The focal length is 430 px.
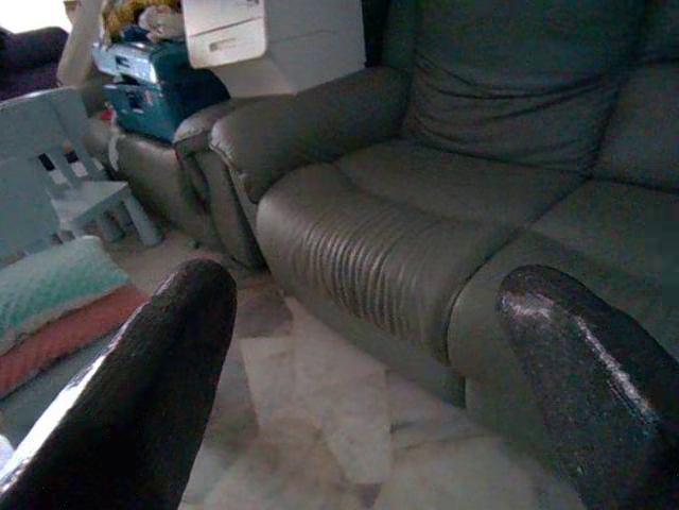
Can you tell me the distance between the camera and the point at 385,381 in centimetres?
104.6

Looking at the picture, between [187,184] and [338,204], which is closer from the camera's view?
[338,204]

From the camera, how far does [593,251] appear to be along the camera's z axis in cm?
68.1

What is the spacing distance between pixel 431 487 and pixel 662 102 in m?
0.88

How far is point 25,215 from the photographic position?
3.197 feet

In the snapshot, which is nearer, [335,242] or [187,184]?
[335,242]

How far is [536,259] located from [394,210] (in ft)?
0.92

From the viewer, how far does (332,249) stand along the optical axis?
32.15 inches

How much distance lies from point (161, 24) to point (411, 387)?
1.26 meters

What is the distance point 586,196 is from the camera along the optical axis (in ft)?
2.75

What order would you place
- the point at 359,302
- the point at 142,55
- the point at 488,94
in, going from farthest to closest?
the point at 142,55
the point at 488,94
the point at 359,302

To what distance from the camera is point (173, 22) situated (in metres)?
1.29

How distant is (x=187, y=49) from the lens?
123.0cm

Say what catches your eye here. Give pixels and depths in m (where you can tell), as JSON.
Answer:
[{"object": "teal crate", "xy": [149, 91], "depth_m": 1.296}, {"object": "pale blue chair", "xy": [47, 170]}, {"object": "dark armchair", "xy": [160, 160]}]

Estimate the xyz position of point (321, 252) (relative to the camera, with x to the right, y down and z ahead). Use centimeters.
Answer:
(-4.0, -0.5, 83.3)

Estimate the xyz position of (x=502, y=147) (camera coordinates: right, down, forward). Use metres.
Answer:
(0.364, -0.245, 0.979)

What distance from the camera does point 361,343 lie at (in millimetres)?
1073
